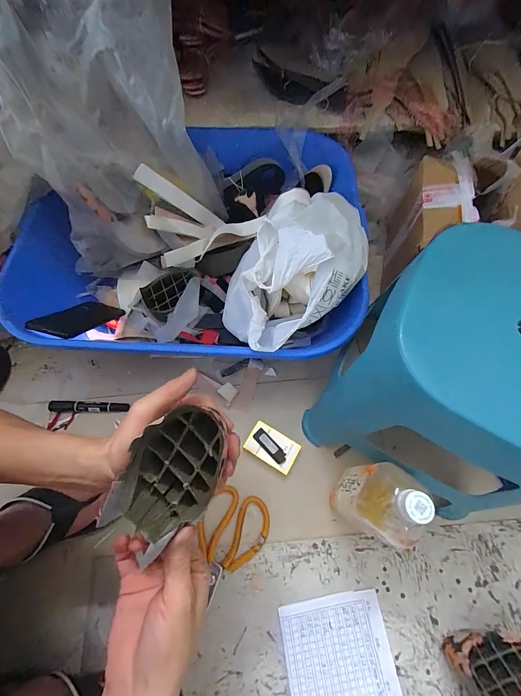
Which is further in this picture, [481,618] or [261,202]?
[261,202]

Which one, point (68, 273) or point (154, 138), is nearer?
point (154, 138)

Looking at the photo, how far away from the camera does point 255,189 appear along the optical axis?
26.02 inches

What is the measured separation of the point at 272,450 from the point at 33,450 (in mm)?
335

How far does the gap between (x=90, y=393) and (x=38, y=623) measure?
346 millimetres

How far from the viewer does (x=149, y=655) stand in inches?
9.08

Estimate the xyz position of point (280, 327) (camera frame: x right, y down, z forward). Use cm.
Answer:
(2.8, -2.9, 42.8)

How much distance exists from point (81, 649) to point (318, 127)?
103.8cm

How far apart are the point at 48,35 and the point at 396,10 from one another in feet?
2.04

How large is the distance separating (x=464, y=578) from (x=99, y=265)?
2.686ft

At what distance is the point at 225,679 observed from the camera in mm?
420

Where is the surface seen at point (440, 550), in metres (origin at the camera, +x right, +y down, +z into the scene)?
(0.289, 0.324, 0.482)

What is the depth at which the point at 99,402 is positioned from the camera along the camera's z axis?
0.57 m

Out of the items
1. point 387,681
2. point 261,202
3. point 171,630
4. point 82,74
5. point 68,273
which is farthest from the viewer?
point 261,202

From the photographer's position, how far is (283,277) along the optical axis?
15.42 inches

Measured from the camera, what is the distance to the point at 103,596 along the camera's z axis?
45.9cm

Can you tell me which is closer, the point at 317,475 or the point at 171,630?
the point at 171,630

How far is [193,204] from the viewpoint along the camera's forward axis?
55.9 cm

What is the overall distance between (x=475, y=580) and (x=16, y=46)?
1075mm

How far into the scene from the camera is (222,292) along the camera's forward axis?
580mm

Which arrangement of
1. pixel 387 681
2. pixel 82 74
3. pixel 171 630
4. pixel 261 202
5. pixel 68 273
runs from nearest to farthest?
pixel 171 630 < pixel 387 681 < pixel 82 74 < pixel 68 273 < pixel 261 202

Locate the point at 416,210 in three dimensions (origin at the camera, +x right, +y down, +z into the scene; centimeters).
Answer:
(30.4, -26.7, 58.5)

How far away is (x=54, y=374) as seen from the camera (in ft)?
1.95
